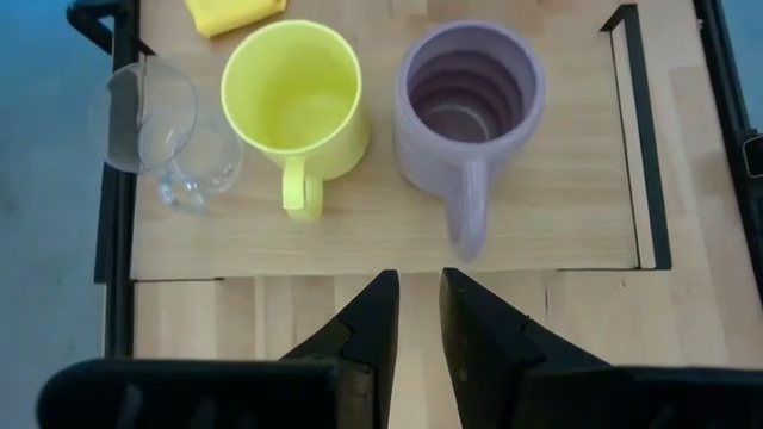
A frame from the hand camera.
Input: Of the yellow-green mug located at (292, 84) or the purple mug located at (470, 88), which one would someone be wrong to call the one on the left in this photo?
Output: the purple mug
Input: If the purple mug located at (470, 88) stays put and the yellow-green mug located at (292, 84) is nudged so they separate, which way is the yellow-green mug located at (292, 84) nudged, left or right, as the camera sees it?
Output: left
